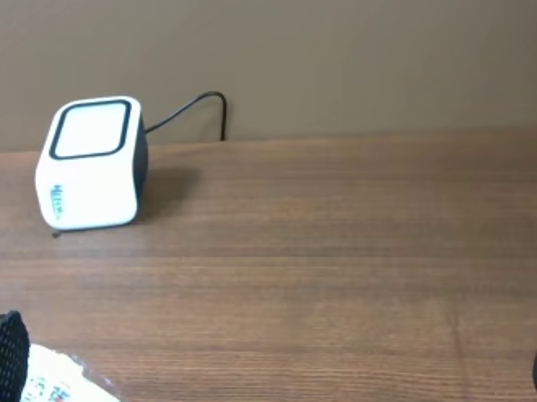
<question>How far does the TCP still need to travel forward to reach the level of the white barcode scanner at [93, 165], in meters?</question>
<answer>0.351 m</answer>
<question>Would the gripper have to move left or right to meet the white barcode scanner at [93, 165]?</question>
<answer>left</answer>
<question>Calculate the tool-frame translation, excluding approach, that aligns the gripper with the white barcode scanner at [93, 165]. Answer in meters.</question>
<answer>left: 0.171 m, down: 0.139 m</answer>
